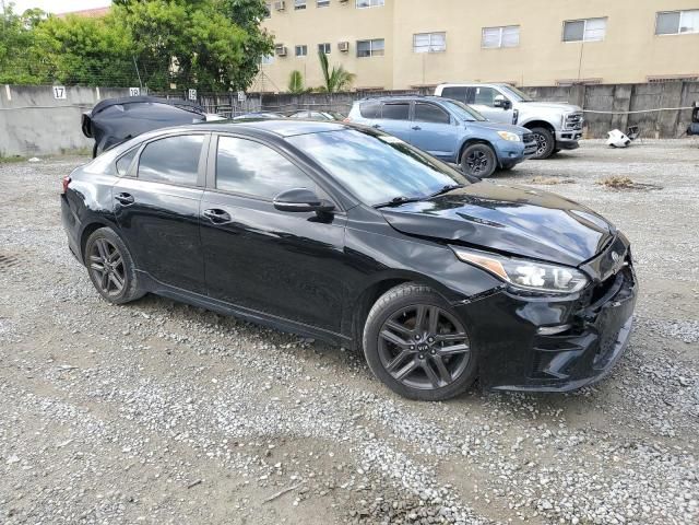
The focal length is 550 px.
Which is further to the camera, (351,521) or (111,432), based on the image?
(111,432)

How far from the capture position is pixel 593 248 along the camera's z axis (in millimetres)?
3098

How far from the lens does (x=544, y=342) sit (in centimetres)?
278

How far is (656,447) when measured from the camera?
2725 mm

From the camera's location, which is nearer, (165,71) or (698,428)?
(698,428)

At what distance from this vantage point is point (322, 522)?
92.3 inches

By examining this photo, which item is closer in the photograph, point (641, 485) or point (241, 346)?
point (641, 485)

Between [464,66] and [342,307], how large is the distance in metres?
25.9

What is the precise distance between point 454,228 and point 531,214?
2.06ft

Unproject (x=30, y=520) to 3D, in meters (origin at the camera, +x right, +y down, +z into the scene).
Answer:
(-1.39, 1.12, 2.38)

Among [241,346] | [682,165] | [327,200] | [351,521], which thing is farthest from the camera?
[682,165]

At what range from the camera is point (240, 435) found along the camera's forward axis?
293 centimetres

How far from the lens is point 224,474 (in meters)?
2.65

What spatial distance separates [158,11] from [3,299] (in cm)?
1732

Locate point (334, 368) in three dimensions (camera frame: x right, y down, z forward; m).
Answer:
(-0.10, 0.69, 3.61)

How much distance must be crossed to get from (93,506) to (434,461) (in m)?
1.58

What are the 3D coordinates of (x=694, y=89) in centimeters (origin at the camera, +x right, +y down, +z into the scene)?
(1101, -553, 1753)

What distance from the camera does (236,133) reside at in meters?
3.87

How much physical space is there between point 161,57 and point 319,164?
19.1 meters

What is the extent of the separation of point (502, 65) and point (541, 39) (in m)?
1.92

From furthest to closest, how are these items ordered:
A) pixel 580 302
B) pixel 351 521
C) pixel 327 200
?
pixel 327 200
pixel 580 302
pixel 351 521

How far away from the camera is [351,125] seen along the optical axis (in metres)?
4.41

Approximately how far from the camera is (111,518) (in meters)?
2.38
